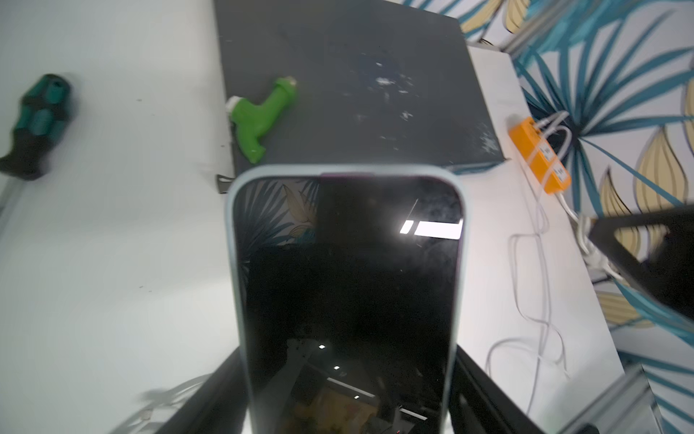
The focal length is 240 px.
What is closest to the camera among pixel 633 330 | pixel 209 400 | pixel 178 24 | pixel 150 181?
pixel 209 400

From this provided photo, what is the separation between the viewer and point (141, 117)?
277mm

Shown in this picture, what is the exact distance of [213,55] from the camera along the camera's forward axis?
327 millimetres

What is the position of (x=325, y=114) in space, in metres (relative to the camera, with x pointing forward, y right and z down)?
(0.317, -0.027, -0.125)

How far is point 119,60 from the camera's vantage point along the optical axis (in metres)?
0.28

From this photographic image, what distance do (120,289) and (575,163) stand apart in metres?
0.83

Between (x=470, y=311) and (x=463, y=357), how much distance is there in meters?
0.35

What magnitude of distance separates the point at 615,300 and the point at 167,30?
92.5cm

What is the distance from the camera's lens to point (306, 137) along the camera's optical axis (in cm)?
29.9

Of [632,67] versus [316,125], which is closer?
[316,125]

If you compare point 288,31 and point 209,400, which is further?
point 288,31

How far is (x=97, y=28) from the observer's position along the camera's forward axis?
283 millimetres

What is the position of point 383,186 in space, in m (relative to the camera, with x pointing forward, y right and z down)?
(0.073, 0.011, -0.008)

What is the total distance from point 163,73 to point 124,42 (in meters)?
0.05

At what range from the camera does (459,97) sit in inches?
16.72

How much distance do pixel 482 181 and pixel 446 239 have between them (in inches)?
17.92

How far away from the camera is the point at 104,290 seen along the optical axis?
23.1cm

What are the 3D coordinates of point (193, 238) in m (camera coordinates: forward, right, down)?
(0.269, -0.169, 0.024)

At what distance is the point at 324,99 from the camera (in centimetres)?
32.2

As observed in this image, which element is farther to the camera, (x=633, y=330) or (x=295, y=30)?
(x=633, y=330)

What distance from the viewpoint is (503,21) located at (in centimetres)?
56.2

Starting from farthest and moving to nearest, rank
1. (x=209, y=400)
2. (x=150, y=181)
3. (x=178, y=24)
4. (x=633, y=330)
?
(x=633, y=330) > (x=178, y=24) > (x=150, y=181) > (x=209, y=400)

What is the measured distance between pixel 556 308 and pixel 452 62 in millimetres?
469
